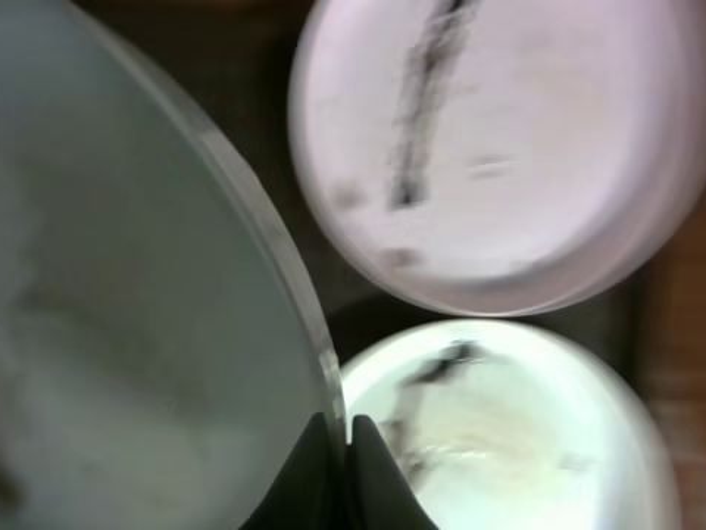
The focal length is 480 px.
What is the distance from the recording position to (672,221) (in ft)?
0.863

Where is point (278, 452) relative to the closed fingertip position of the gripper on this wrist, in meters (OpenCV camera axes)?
(-0.015, 0.009, 0.016)

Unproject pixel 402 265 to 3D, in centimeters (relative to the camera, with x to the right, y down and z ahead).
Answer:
(2.5, 0.0, 24.5)

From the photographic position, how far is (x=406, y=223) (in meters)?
0.245

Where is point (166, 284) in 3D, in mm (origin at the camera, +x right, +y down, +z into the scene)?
(-44, 5, 111)

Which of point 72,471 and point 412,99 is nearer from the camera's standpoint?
point 72,471

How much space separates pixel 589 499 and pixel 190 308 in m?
0.247

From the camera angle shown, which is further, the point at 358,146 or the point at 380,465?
the point at 358,146

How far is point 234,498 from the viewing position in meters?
0.118

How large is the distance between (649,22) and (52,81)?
0.273m

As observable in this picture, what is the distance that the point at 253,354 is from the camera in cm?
11.0

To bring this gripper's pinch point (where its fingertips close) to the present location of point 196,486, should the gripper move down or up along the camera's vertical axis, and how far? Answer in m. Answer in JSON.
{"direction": "down", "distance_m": 0.022}

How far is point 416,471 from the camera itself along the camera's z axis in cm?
24.7

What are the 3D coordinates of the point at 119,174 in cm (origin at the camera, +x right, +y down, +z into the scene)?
(-5.4, -2.1, 10.8)

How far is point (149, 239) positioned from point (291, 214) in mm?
137

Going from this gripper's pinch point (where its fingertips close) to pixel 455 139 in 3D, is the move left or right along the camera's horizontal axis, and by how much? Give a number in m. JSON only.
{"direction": "right", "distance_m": 0.055}

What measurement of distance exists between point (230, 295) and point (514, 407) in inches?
7.66

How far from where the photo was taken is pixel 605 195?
0.251 meters

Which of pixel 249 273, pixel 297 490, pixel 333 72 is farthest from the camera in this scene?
pixel 333 72

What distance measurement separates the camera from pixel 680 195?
0.263 meters

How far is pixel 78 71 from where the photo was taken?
0.103 m

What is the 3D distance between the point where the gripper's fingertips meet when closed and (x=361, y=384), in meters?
0.148

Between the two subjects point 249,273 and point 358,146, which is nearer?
point 249,273

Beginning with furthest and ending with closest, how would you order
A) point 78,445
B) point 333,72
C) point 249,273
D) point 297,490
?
point 333,72, point 78,445, point 249,273, point 297,490

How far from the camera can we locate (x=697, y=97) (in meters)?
0.264

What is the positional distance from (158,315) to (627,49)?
258 millimetres
